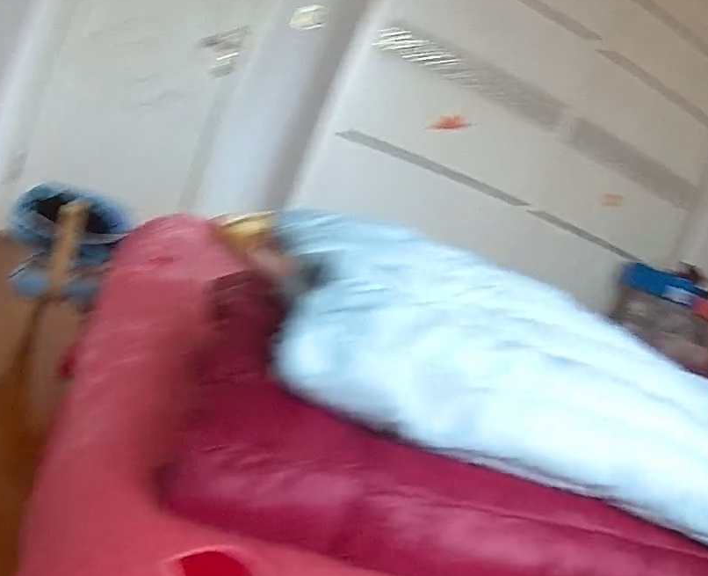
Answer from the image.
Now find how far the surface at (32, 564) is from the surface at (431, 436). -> about 197 mm
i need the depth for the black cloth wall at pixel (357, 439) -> not visible
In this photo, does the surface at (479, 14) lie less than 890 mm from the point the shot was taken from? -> no
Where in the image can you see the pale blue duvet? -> (528, 372)
